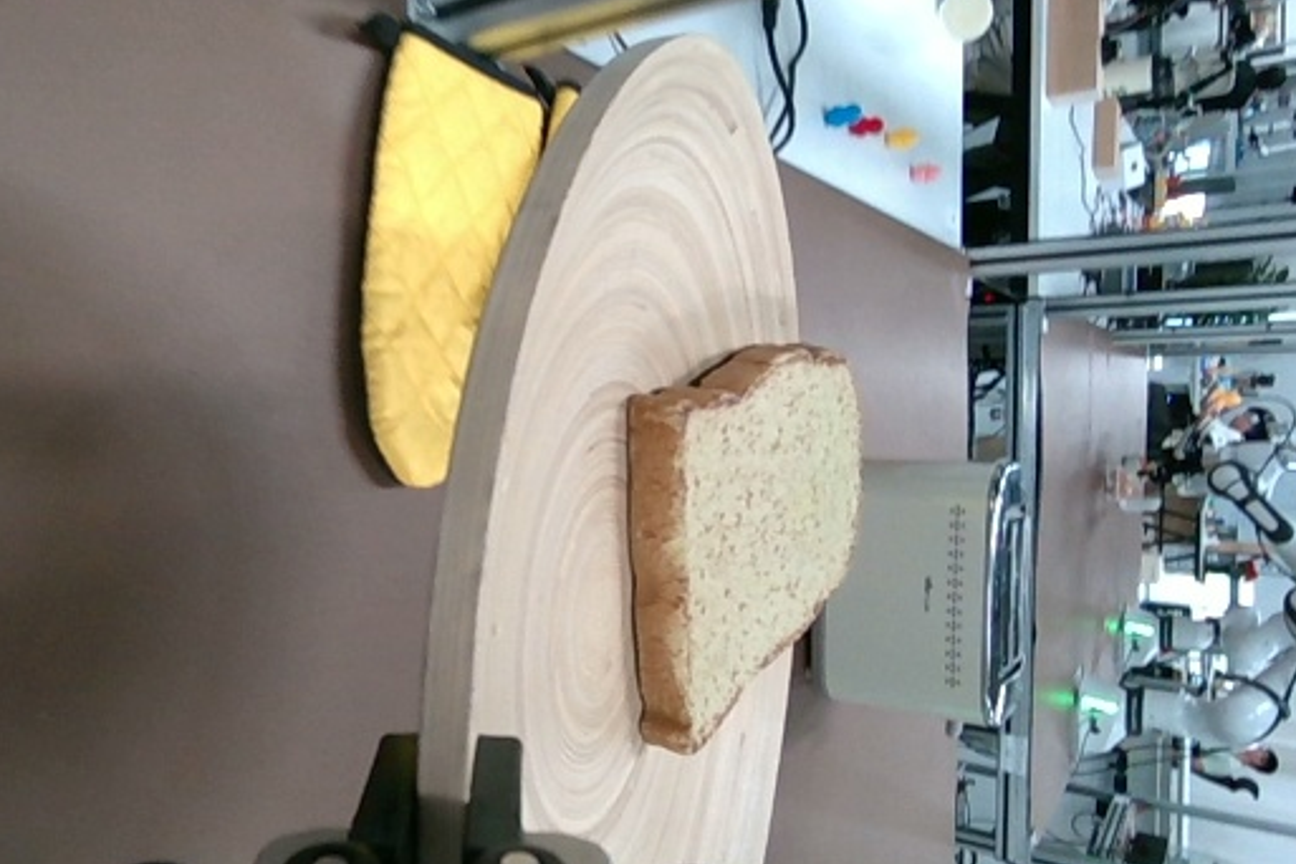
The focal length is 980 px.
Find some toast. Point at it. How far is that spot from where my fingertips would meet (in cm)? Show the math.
Where the fingertips would meet: pixel (446, 830), depth ~ 16.4 cm
Toast: pixel (756, 524), depth ~ 30.2 cm
Forward = object depth - fingertip depth = 30.2 - 16.4 = 13.8 cm
Right of the fingertips ~ 8.7 cm
Down from the fingertips ~ -4.3 cm
Distance = sqrt(forward**2 + right**2 + down**2) = sqrt(13.8**2 + 8.7**2 + (-4.3)**2) = 16.9 cm
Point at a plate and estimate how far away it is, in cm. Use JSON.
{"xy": [589, 347], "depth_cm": 23.5}
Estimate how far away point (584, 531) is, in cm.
24.7
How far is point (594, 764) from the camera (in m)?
0.259
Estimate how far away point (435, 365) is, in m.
0.517
